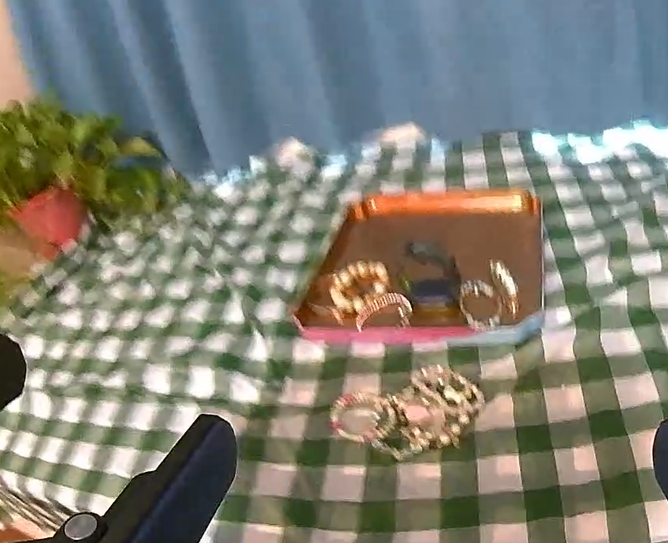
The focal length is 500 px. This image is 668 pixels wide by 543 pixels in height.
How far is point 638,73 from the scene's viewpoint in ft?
1.878

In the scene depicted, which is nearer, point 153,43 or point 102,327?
point 102,327

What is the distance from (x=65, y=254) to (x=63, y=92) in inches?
13.36

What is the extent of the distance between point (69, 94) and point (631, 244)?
3.289 ft

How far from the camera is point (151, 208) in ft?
2.803

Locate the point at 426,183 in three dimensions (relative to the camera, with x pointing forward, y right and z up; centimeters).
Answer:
(68.5, 12.9, 12.5)

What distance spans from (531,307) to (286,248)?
32.3cm

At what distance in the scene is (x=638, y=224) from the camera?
1.574ft

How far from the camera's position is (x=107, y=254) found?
79.1 centimetres

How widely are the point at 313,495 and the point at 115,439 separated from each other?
237mm

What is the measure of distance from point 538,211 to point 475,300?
0.176 metres

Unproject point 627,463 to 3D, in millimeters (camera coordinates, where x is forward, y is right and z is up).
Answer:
(286, 199, -138)

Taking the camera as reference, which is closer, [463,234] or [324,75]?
[463,234]

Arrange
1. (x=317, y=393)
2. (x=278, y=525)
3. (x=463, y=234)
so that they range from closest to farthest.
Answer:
1. (x=278, y=525)
2. (x=317, y=393)
3. (x=463, y=234)

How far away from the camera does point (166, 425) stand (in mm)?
460

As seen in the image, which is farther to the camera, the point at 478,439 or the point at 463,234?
the point at 463,234

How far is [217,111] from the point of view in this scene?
0.818 m

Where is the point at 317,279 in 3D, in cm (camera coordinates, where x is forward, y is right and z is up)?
(56.1, -1.9, -0.9)

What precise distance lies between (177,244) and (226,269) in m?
0.149

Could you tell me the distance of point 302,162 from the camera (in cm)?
83.3

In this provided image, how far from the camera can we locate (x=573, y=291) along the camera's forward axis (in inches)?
17.23

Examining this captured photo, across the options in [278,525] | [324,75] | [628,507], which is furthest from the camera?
[324,75]

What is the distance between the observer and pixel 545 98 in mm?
647
